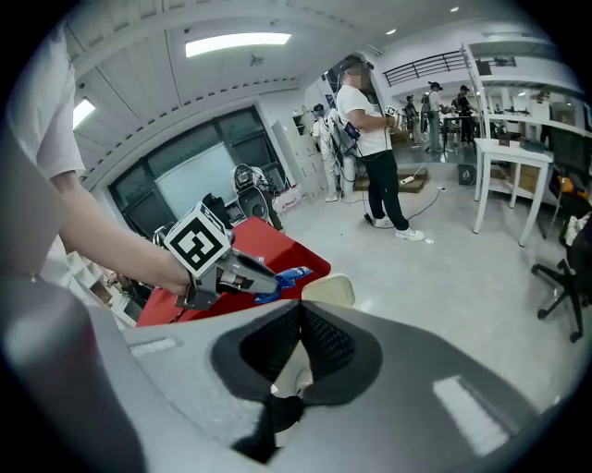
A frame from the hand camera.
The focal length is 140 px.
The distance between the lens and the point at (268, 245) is 0.4 m.
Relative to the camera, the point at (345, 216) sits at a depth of 2.0 m.
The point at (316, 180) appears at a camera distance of 2.9 m.
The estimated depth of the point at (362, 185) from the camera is 2.5 m.
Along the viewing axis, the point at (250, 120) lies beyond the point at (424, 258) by 1.6 m.
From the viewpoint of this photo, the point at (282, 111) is 2.5 m away.
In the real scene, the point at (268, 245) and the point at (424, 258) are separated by 1.2 m, point to point.
